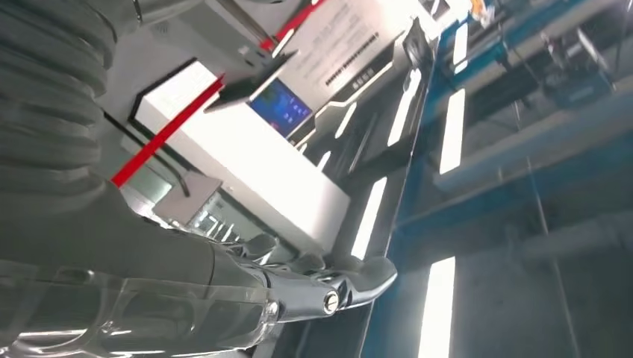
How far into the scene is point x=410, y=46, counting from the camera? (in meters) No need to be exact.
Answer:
about 2.7m
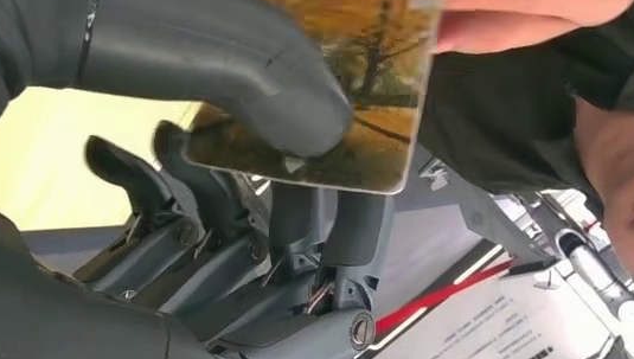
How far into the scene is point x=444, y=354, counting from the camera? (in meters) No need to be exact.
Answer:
about 3.0m
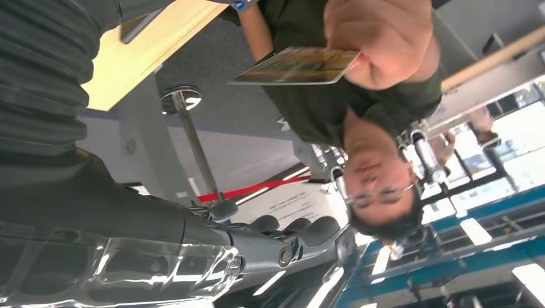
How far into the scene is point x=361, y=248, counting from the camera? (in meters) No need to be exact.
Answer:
about 2.8m
